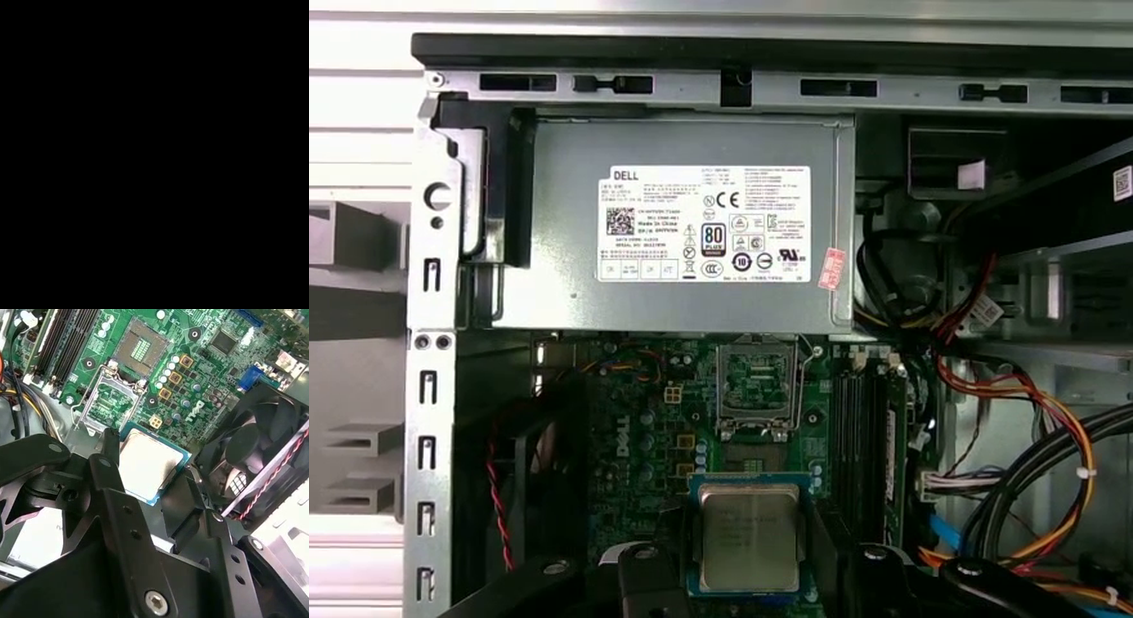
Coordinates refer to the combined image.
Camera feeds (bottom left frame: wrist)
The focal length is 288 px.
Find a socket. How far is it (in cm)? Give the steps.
Pixel: (140, 350)
Opposite edges: (121, 336), (160, 359)
Span in pixels = sqrt((160 - 121)**2 + (359 - 336)**2) = 45 px
True span ~ 4.3 cm
Distance from the camera = focal length * true span / span in pixels = 288 * 4.3 / 45 = 27.5 cm
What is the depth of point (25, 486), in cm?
10.2
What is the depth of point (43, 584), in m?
0.063
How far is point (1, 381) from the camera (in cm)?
26.7
